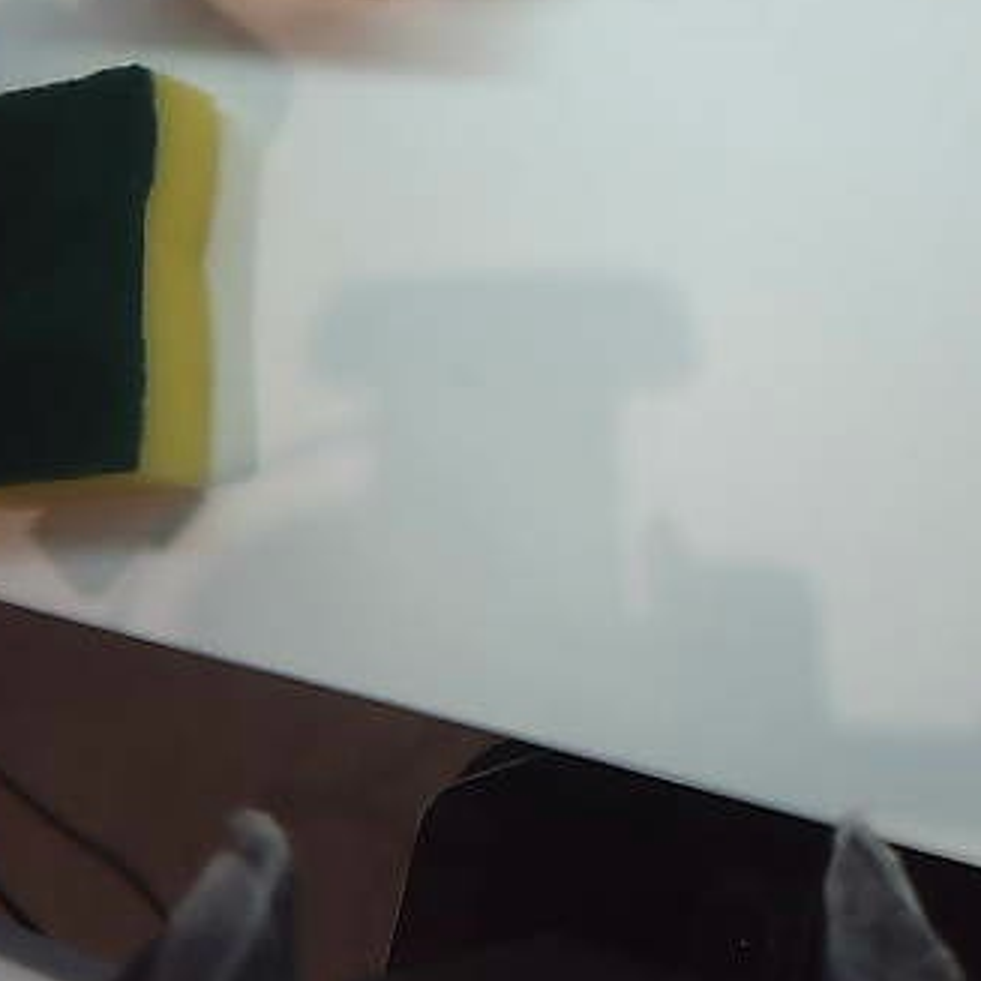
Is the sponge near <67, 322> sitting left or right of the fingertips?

left

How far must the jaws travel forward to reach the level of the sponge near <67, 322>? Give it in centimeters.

approximately 22 cm

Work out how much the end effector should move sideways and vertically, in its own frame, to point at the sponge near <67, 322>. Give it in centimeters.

left by 15 cm / down by 10 cm

